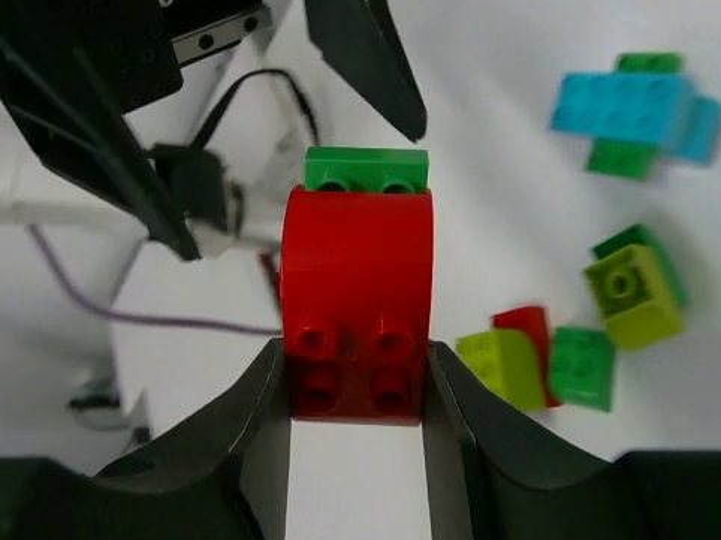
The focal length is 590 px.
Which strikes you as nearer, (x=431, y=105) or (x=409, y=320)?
(x=409, y=320)

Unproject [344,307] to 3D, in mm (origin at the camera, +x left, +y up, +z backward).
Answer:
(3, -8, -124)

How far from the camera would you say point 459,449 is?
8.5 centimetres

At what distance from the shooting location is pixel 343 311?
12.4 centimetres

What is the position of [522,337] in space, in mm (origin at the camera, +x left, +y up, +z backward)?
(-98, -41, -354)

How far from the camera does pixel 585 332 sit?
33.6 centimetres

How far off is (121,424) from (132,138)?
1.467 m

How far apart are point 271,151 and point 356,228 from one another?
56.2 centimetres

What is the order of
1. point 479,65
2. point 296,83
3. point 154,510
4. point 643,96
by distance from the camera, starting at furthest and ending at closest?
point 296,83 → point 479,65 → point 643,96 → point 154,510

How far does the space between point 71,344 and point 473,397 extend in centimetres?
130.4

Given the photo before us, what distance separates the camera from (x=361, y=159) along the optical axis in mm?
145

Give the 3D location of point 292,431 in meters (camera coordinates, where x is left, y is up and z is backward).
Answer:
(0.067, -0.160, -0.583)

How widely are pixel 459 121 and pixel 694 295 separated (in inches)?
8.63

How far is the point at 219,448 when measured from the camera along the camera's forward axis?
0.082 meters

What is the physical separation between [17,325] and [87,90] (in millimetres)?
1149

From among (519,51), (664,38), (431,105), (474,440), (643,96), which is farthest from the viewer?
(431,105)

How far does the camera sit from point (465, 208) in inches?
17.31

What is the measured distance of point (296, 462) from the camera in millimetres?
573

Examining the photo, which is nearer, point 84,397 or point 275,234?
point 275,234

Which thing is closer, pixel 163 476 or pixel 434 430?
pixel 163 476

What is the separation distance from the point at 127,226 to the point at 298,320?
410 mm

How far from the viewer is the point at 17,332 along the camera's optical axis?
115.4 cm

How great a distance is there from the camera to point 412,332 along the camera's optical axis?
12.3 cm
